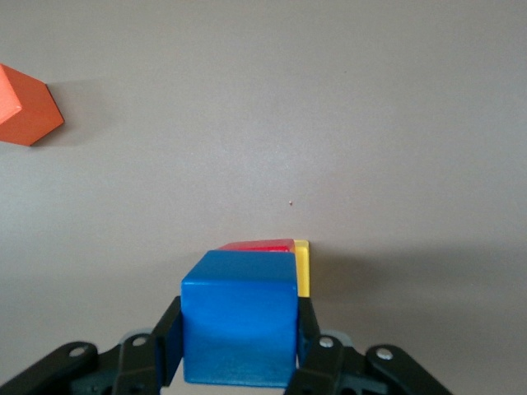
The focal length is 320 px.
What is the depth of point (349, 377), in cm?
10.4
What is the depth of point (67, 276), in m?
0.31
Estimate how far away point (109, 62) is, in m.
0.31
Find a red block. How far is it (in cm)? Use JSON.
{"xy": [30, 114], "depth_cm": 27.7}
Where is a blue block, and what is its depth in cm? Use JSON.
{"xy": [239, 295], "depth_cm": 13.6}
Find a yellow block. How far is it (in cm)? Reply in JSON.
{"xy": [300, 244], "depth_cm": 26.6}
